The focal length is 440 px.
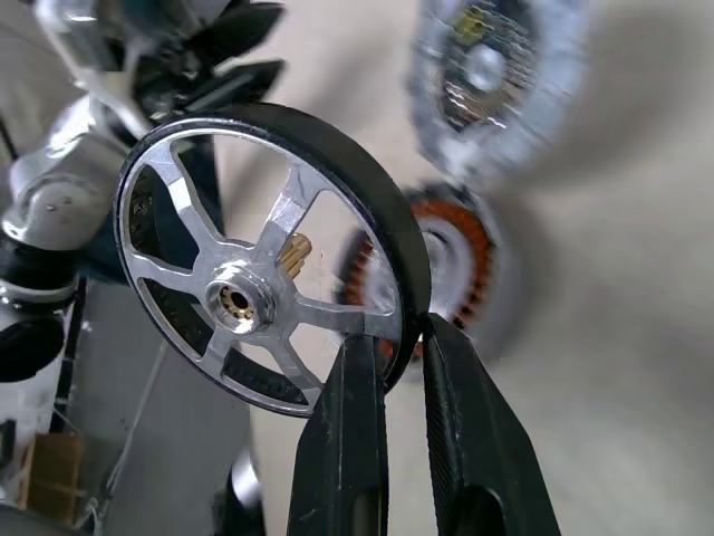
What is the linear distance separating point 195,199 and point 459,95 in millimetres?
129

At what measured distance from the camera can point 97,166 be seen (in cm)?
30.7

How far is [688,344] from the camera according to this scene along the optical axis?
0.139 m

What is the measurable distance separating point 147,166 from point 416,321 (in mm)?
70

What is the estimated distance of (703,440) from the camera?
12.9cm

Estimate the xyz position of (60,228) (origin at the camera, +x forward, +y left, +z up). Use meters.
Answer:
(0.319, 0.211, 0.028)

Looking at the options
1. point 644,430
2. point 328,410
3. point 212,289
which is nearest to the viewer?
point 328,410

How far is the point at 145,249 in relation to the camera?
115 mm

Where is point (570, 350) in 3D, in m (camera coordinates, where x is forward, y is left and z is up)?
(0.157, -0.079, -0.030)

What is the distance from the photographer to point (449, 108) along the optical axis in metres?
0.189

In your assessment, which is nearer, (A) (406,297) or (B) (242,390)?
(A) (406,297)

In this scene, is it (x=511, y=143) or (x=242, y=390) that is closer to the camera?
(x=242, y=390)

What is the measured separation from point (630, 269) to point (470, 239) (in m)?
0.058

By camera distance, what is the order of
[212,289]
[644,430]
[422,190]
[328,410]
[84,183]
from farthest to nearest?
[84,183], [422,190], [644,430], [212,289], [328,410]

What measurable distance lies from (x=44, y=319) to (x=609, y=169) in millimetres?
400

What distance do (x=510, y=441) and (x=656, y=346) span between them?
0.363 ft

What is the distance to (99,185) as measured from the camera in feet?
1.023

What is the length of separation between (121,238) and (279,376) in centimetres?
5.5

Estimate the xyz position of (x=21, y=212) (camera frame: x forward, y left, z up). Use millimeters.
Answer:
(306, 230, 38)

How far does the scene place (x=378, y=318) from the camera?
95 mm

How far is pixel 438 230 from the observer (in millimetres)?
190

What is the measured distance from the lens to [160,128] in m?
0.093

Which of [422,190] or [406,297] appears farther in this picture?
[422,190]
